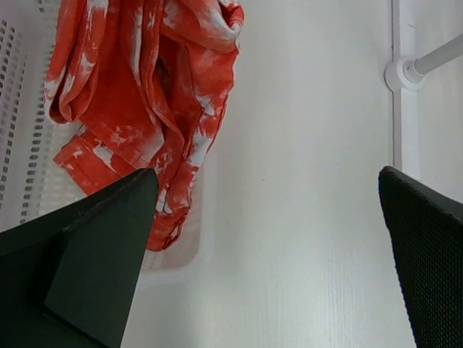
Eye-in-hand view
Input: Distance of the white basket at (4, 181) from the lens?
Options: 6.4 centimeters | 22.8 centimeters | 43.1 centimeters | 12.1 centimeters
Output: 43.1 centimeters
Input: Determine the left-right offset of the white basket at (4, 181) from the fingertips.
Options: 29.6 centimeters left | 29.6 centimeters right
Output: 29.6 centimeters left
